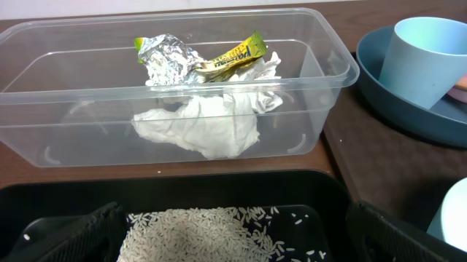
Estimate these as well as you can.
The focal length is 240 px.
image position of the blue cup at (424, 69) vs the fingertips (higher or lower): Higher
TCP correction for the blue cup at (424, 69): Right 6.8 in / up 1.2 in
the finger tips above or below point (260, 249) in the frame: Above
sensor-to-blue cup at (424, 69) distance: 8.3 in
